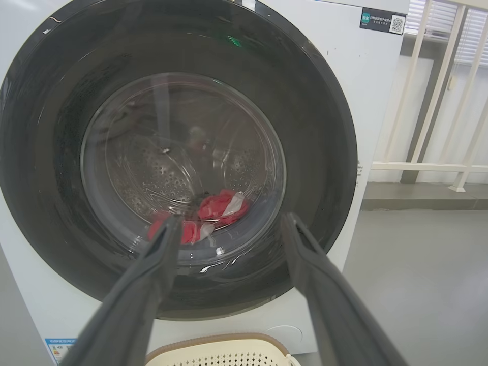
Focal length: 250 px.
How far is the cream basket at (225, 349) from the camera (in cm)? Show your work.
True span ≈ 23.4 cm
Opposite edges: (157, 349), (286, 349)
Apparent span = 286 - 157 = 129 px
Distance from the camera = focal length · true span / apparent span = 250 · 23.4 / 129 = 45.3 cm
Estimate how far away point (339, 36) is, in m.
0.311
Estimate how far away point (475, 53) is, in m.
1.075
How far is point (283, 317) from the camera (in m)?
0.488
